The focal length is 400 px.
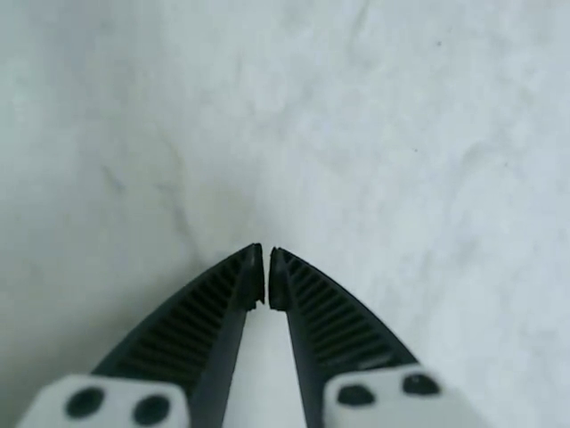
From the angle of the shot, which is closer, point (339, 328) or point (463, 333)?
point (339, 328)

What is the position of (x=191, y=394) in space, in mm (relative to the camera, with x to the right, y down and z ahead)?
(-20, 35, 77)

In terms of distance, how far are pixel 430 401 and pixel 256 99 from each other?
10.3 cm

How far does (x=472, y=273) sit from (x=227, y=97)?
0.10 m

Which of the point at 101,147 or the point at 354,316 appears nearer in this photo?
the point at 354,316

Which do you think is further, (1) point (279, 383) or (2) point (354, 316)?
(1) point (279, 383)

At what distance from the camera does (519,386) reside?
132mm

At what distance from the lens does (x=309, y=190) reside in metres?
0.13

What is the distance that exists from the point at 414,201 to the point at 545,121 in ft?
0.18

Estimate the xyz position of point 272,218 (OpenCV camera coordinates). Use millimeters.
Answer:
(-7, 2, 133)

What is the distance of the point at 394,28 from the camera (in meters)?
0.14

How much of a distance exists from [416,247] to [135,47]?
0.12 m

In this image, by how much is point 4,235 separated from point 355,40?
13.3 cm

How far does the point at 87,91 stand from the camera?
134 mm

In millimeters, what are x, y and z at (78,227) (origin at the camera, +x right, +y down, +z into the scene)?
(-70, 4, 131)

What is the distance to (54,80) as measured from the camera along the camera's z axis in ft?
0.44

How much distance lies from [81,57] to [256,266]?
9.1 centimetres

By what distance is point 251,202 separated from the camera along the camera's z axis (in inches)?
5.25

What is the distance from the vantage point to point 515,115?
0.14m

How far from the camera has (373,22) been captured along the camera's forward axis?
13.9cm

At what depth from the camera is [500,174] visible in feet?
0.45
